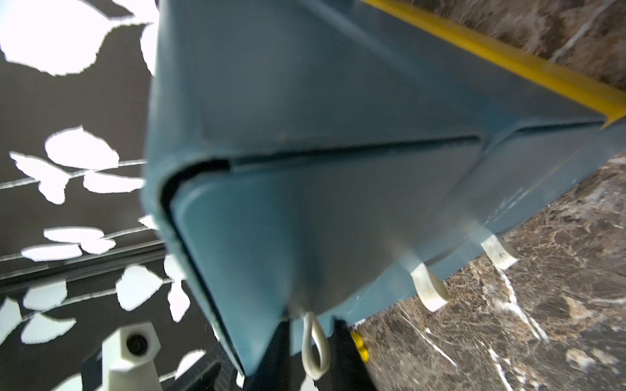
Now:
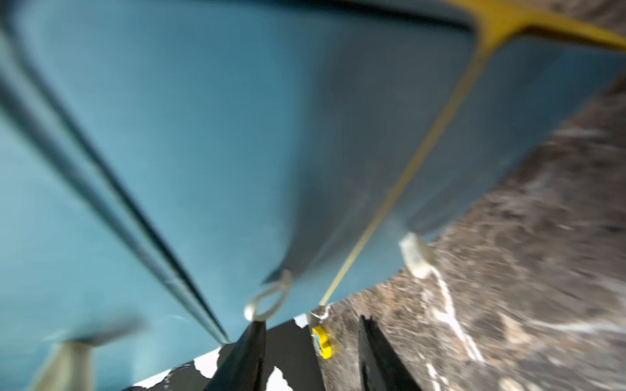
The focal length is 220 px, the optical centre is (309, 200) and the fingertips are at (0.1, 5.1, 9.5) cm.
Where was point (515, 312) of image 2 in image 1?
[577, 293]
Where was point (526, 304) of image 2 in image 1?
[587, 286]
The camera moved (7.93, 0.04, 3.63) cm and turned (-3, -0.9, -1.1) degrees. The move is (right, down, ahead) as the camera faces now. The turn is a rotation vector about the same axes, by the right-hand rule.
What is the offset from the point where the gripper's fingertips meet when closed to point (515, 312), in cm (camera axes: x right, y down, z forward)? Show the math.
Match in image 1: (577, 293)
Lens distortion: small
With the camera's turn undone = (577, 293) rotated by (3, 0.9, 1.1) degrees = (578, 286)
Shift in x = 578 - 515 = 63 px
Pixels from centre = 578 - 309 = 269 px
Depth = (focal length * move right - pixels from centre * move ahead) / shift = (220 * 7.93 - 269 * 3.63) / 63 = (1744.6 - 976.47) / 63 = 768.13 / 63 = 12.2 cm
Right of the camera ≈ 11.5 cm
Down from the camera ≈ 5.7 cm
From the fingertips = (right, down, depth) - fingertips = (11.5, 5.7, 12.2) - (0.1, 5.1, 9.5) = (11.4, 0.6, 2.7) cm
Between the fingers? no
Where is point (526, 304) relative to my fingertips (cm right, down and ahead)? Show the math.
Match in image 1: (587, 286)
Lens distortion: small
With the camera's turn undone = (587, 286) rotated by (3, 0.9, 1.1) degrees = (589, 280)
Shift in x = 589 - 526 = 63 px
Pixels from centre = 589 - 309 = 280 px
Depth = (focal length * move right - pixels from centre * move ahead) / shift = (220 * 7.93 - 280 * 3.63) / 63 = (1744.6 - 1016.4) / 63 = 728.2 / 63 = 11.6 cm
Right of the camera ≈ 11.5 cm
Down from the camera ≈ 5.1 cm
From the fingertips = (right, down, depth) - fingertips = (11.5, 5.1, 11.6) - (0.1, 5.1, 9.5) = (11.4, 0.0, 2.1) cm
Between the fingers? no
